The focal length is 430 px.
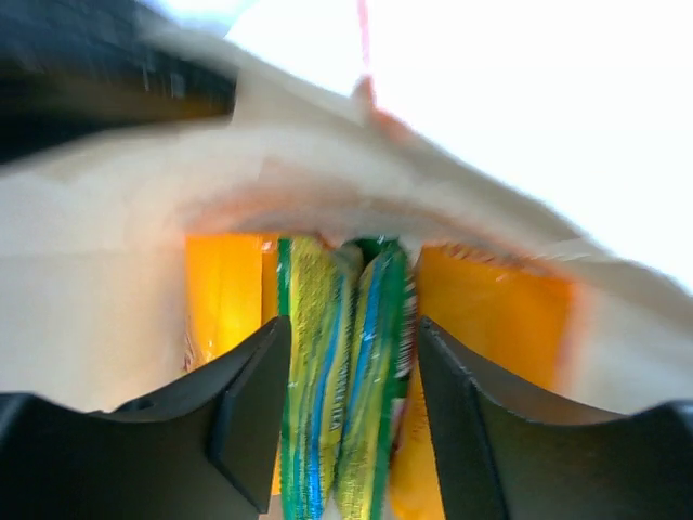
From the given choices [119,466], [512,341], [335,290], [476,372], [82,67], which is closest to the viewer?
[119,466]

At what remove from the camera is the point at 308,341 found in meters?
0.19

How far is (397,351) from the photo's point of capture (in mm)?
187

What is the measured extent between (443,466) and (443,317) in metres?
0.09

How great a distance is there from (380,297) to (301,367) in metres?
0.05

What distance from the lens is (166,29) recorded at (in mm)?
81

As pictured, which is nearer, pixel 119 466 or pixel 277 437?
pixel 119 466

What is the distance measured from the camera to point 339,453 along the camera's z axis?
195 millimetres

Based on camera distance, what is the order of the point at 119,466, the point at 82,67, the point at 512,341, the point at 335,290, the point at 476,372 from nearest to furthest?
the point at 119,466
the point at 82,67
the point at 476,372
the point at 512,341
the point at 335,290

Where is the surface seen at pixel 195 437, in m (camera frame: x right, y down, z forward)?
(-0.023, 0.025, 0.061)

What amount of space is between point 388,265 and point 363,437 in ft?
0.25

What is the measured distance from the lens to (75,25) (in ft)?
0.22

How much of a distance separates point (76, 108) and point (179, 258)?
5.02 inches

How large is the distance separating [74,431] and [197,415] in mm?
26

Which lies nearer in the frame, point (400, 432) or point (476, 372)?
point (476, 372)

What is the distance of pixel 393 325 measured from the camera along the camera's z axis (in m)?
0.19

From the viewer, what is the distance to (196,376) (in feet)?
0.30

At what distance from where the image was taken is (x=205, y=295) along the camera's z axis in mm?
194

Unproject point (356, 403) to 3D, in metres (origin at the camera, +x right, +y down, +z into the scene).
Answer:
(0.001, 0.061, 0.190)

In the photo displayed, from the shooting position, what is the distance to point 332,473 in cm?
19.5

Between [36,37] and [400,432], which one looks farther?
[400,432]

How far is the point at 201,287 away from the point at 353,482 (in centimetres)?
11.2

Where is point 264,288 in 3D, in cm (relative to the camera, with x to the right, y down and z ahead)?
(-3.9, 0.9, 18.3)
